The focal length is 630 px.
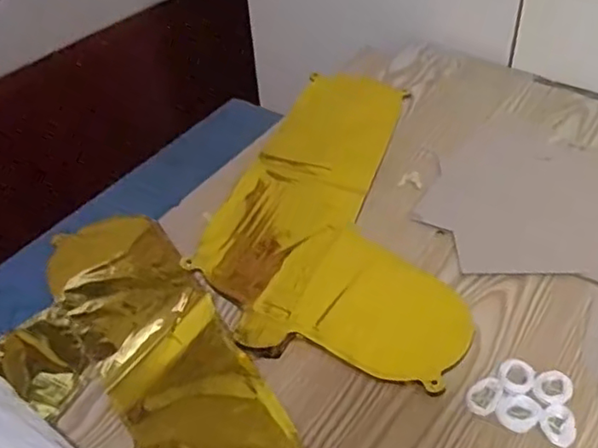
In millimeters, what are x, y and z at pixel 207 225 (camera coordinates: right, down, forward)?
(-86, 1, 587)

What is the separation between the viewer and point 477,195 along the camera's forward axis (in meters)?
0.601

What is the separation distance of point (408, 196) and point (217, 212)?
18.7 cm

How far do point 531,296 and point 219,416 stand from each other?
26.8cm

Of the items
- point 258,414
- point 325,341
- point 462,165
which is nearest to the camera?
point 258,414

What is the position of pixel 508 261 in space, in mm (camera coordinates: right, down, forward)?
(185, 34, 554)

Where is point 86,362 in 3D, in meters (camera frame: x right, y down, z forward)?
(-0.164, 0.107, 0.483)

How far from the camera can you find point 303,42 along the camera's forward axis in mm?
1130

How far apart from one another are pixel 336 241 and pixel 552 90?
1.171ft

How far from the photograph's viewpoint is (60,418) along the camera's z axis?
0.452m

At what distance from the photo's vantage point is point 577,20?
712 millimetres

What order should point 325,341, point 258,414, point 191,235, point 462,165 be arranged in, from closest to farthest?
point 258,414 → point 325,341 → point 191,235 → point 462,165

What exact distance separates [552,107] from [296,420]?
1.563 feet

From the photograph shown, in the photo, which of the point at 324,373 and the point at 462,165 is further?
the point at 462,165

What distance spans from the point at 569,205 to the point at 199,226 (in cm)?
35.3

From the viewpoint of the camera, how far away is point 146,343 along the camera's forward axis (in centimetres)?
49.1

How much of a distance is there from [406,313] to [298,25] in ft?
2.444

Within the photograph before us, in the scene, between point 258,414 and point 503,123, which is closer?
point 258,414

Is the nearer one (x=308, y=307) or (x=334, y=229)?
(x=308, y=307)

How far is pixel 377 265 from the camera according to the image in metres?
0.550

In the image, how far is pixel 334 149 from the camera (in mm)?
669

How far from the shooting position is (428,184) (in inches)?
24.72

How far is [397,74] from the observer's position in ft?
2.551
